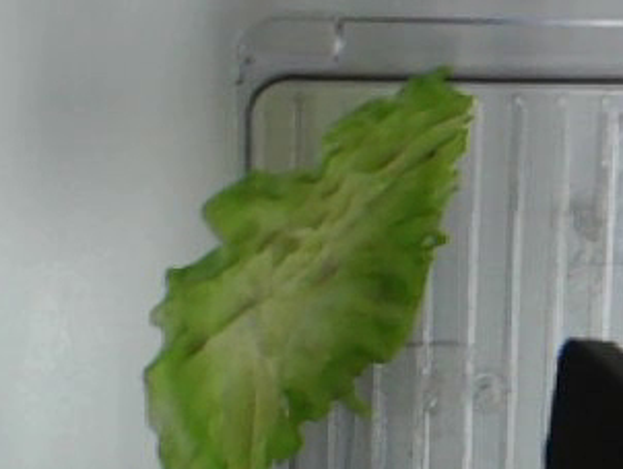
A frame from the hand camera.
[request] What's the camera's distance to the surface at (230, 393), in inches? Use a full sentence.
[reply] Measured from the camera, the surface at (230, 393) is 7.3 inches away.
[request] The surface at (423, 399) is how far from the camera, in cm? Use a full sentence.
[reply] The distance between the lens and the surface at (423, 399) is 27.0 centimeters.
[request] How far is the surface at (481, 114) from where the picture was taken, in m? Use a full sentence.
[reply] The z-distance from the camera to the surface at (481, 114) is 0.257 meters.
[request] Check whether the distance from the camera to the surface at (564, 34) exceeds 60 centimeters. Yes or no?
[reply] No
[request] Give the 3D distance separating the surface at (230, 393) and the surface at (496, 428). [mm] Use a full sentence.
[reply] The vector from the surface at (230, 393) to the surface at (496, 428) has a length of 110 millimeters.
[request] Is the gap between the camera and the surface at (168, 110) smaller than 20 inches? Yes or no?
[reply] Yes
